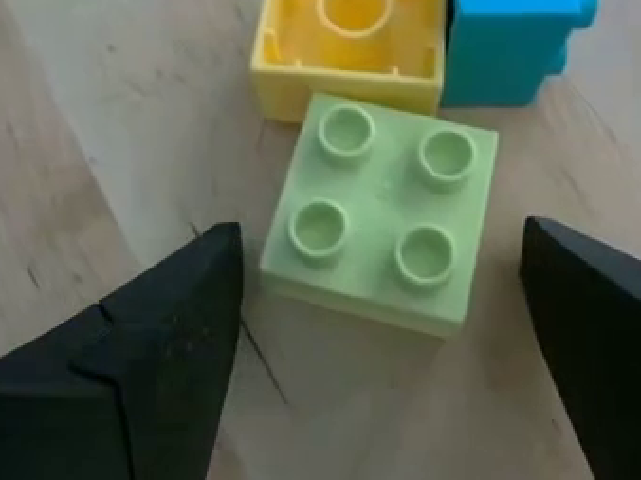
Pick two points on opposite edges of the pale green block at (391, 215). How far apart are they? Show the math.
True size ≈ 3.1 cm
Opposite edges: (283, 188), (480, 238)
Size in the image = √((480 − 283)² + (238 − 188)²) = 203 px
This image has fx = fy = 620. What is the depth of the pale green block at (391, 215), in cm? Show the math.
Distance from the camera = focal length × true size / size in the image = 620 × 3.1 / 203 = 9.5 cm
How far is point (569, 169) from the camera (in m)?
0.117
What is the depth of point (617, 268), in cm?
8.4
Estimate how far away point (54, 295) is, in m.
0.112
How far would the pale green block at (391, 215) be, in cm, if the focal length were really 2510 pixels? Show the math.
Distance from the camera = focal length × true size / size in the image = 2510 × 3.1 / 203 = 38.3 cm
